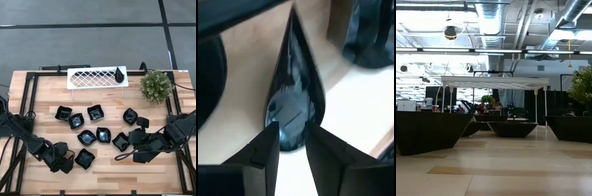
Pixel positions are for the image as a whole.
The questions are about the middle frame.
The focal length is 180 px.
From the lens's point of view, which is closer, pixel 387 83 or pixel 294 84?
pixel 294 84

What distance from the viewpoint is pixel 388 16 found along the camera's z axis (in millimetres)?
151

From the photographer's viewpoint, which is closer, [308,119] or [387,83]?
[308,119]

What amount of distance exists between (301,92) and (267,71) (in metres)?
0.027

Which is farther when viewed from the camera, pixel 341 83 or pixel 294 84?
pixel 341 83

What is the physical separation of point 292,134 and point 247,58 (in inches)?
2.41

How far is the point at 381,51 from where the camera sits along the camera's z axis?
15.6 cm

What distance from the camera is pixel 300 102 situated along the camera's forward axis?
12.2 cm

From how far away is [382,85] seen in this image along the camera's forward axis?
191 millimetres

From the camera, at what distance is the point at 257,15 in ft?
0.335

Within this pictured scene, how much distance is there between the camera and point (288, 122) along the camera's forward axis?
0.123 m

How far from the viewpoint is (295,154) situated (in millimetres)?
154

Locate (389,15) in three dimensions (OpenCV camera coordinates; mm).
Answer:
(75, -66, 150)

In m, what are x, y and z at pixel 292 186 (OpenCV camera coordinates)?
(-0.003, 0.083, 0.165)

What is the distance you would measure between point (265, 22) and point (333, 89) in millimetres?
80

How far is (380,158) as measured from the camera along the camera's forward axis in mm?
234

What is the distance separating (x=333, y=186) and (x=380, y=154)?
19.0 cm

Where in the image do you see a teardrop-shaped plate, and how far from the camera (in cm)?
(291,103), 11.9 cm
